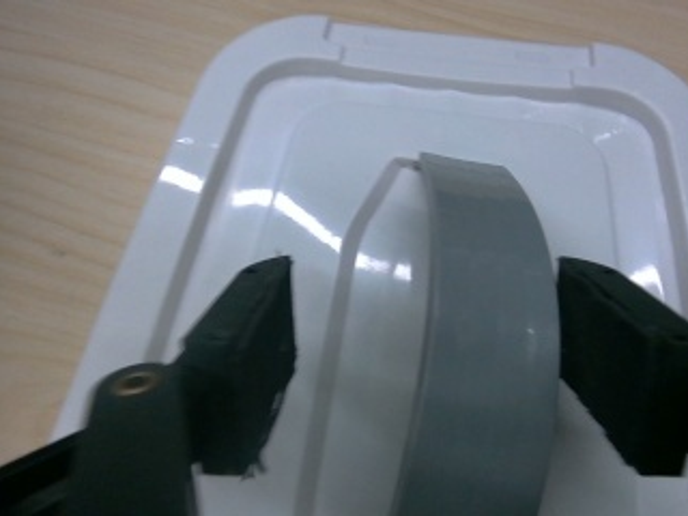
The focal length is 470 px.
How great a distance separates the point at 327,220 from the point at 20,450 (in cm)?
10.1

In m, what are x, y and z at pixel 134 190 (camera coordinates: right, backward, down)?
(-0.067, -0.158, -0.022)

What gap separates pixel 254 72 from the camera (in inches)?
6.49

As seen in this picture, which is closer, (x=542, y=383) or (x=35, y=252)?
(x=542, y=383)

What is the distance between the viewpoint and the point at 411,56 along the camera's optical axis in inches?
6.46

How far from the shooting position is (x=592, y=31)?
0.564 feet

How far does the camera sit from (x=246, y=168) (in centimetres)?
15.6

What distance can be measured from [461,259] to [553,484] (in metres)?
0.066

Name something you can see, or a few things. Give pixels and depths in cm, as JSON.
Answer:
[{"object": "lid", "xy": [252, 138], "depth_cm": 16.1}, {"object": "raised grey handle", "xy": [478, 323], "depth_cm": 8.4}]

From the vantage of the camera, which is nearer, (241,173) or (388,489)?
(388,489)

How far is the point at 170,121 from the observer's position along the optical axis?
168 mm

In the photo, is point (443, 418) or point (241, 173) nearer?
point (443, 418)

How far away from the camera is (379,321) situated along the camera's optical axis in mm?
132

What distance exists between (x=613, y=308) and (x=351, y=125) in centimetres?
10.8

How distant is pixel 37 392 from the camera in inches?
5.24

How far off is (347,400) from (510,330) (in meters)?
0.057

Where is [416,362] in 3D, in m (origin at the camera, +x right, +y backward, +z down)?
(0.020, -0.127, 0.029)

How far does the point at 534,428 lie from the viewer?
2.92 inches
